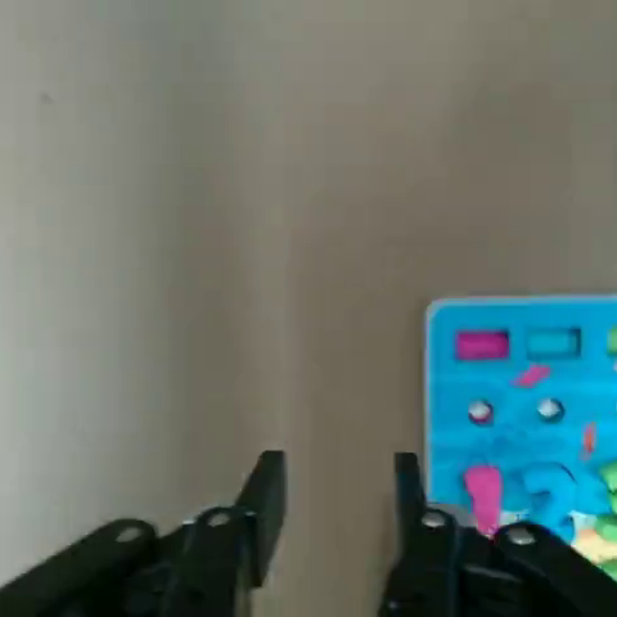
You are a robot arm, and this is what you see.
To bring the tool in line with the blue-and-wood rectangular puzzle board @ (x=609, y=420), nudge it right.
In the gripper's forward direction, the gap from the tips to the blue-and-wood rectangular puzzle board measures 7.9 cm.
